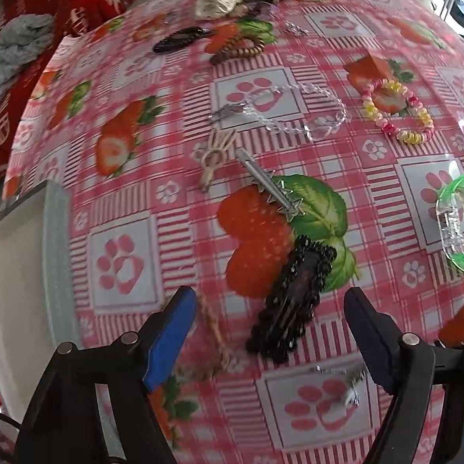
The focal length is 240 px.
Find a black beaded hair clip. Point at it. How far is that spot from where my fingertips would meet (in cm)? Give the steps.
Where the fingertips would meet: at (268, 288), depth ≈ 13.1 cm
Black beaded hair clip: at (293, 298), depth ≈ 13.5 cm
Ahead = object depth − fingertip depth = 13.5 − 13.1 = 0.4 cm
Right of the fingertips ≈ 1.4 cm
Down from the fingertips ≈ 0.7 cm
Total distance = √(ahead² + right² + down²) = √(0.4² + 1.4² + 0.7²) = 1.6 cm
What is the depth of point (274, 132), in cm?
17.4
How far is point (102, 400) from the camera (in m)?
0.13
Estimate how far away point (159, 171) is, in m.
0.17
